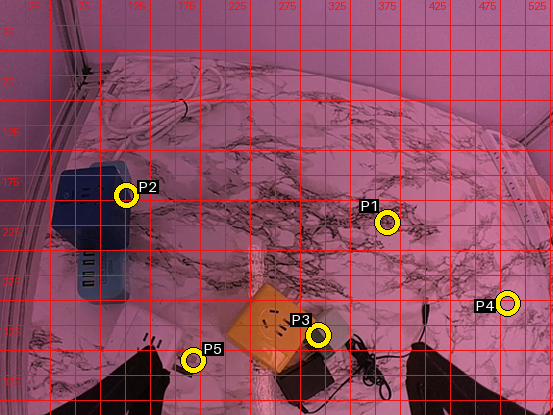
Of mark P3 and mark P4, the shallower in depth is mark P3.
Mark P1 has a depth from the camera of 0.396 metres.
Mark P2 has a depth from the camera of 0.262 metres.
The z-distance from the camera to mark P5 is 0.257 metres.
